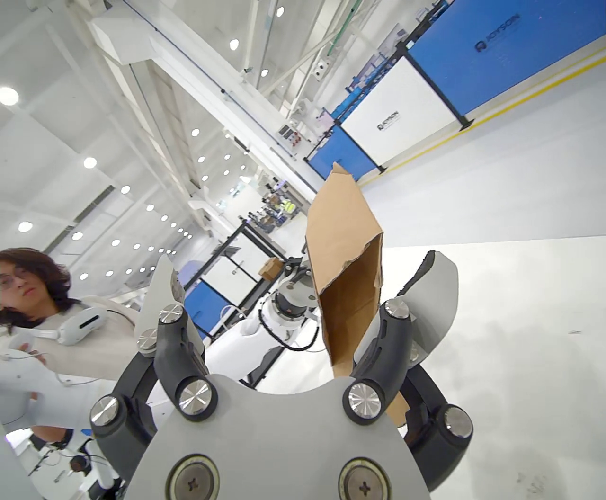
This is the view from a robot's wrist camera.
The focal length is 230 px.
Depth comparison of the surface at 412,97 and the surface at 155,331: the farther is the surface at 412,97.
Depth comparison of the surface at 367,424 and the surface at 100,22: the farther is the surface at 100,22.
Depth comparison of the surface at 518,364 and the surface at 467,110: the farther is the surface at 467,110.
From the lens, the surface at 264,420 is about 0.053 m away.
